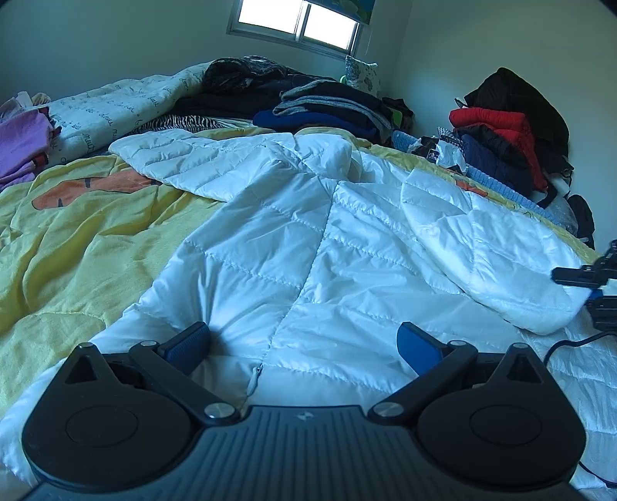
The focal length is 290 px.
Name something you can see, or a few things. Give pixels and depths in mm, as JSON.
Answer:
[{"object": "white quilted puffer jacket", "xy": [308, 246], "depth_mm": 188}, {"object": "printed quilt", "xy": [108, 112], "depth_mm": 442}, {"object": "yellow bedspread", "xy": [76, 238], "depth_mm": 180}]

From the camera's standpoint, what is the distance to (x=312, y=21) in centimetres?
162.8

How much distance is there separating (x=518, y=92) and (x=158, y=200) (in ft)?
6.12

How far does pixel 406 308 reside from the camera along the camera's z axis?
0.16 metres

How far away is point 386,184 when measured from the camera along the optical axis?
0.32 metres

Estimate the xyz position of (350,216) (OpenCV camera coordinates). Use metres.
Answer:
(0.037, -0.033, 0.228)

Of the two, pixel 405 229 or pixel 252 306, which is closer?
pixel 252 306

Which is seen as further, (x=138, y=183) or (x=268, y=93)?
(x=268, y=93)

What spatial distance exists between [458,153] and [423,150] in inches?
4.36

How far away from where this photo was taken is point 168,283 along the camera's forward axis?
13.1cm

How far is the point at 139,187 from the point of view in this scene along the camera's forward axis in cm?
28.0

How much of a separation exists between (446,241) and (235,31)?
1.95 m

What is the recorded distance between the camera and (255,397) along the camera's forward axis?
4.04 inches

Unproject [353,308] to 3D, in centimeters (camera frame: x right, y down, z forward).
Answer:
(2.7, 2.8, 15.5)

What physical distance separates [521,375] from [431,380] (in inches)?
1.43

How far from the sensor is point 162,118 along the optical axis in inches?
22.31

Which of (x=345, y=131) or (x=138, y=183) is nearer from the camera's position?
(x=138, y=183)

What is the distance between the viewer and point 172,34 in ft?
3.94
